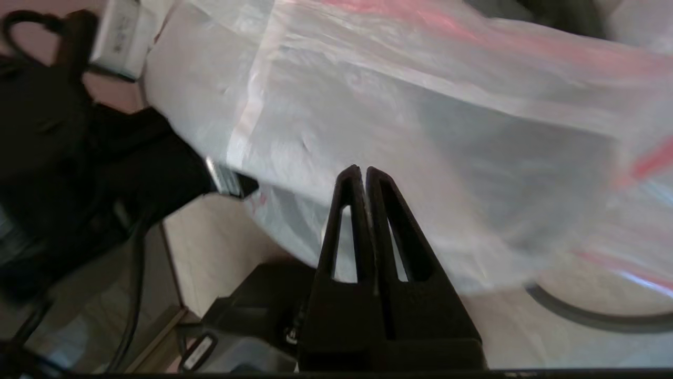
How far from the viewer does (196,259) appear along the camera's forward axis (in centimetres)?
88.4

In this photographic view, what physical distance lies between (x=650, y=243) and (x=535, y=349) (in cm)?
36.4

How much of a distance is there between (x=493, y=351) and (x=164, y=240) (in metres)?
0.833

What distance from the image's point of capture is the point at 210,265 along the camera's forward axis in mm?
865

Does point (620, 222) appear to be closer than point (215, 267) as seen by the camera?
Yes

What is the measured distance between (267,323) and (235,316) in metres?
0.074

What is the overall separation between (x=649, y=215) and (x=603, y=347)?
0.340 m

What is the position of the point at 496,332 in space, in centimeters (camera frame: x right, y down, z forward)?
(28.7, 25.9, 60.9)

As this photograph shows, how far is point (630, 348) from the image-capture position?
1.679ft

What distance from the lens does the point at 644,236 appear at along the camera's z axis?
0.316 meters

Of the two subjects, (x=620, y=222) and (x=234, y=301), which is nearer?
(x=620, y=222)

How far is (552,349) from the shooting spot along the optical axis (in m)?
0.572

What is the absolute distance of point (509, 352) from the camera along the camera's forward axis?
61.9cm

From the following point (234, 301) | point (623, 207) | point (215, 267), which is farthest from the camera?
point (215, 267)

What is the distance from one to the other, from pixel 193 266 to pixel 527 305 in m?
0.793

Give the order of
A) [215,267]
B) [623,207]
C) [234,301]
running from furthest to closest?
[215,267] > [234,301] > [623,207]

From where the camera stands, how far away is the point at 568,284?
49.9cm

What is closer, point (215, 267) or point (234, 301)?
point (234, 301)

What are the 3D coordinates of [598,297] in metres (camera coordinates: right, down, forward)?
(0.383, 0.158, 0.492)

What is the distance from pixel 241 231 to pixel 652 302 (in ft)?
2.312

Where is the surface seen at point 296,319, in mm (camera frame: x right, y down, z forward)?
(-62, 192, 498)

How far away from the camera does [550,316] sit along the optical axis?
1.772 feet

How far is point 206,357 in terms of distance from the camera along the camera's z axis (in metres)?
0.470
